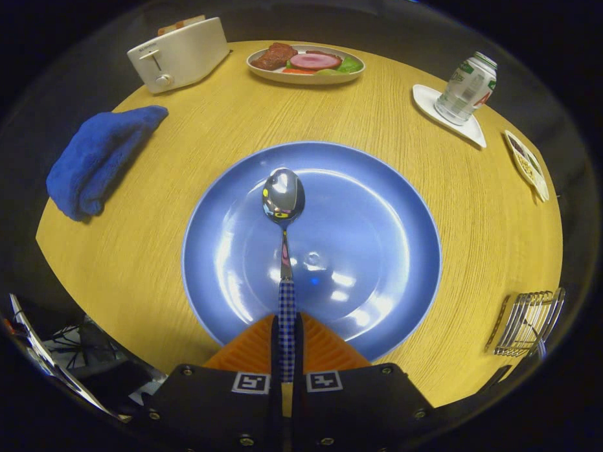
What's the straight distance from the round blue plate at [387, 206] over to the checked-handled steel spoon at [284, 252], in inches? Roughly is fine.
4 in.
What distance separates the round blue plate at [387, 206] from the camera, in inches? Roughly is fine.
7 in.
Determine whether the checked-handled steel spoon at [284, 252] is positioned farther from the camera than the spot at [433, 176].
Nope.
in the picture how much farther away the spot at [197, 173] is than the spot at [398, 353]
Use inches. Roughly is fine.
2 in.
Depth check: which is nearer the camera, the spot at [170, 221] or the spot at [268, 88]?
The spot at [170, 221].
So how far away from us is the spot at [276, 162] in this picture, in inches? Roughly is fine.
7 in.
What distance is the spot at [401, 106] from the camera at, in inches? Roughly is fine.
10 in.
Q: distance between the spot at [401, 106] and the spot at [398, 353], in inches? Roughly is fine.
14 in.
